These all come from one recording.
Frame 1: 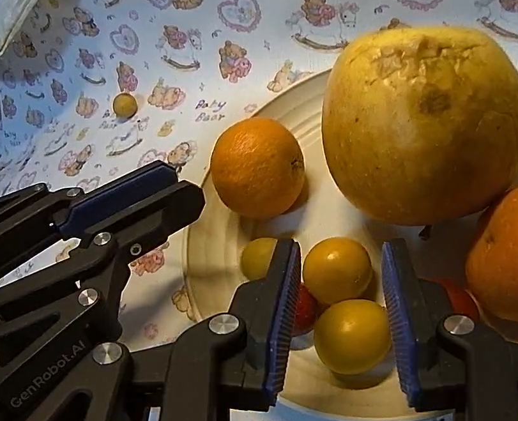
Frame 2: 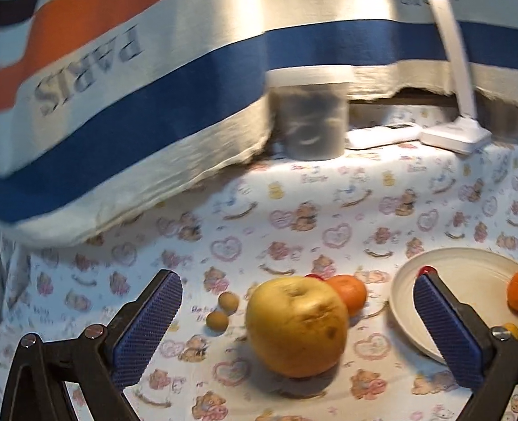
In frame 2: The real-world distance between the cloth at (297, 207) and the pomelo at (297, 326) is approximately 147 mm.
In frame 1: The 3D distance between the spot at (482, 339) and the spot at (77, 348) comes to 107 mm.
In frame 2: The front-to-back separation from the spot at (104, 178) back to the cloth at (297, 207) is 60 mm.
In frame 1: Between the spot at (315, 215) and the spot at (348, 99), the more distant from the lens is the spot at (315, 215).
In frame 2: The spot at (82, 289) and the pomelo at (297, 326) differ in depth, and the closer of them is the pomelo at (297, 326).
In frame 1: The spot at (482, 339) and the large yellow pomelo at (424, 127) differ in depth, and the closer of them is the spot at (482, 339).
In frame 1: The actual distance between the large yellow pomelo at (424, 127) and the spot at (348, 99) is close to 30 mm.
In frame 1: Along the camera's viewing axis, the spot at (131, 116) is 351 mm out.
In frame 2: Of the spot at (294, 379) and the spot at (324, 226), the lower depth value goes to the spot at (294, 379).
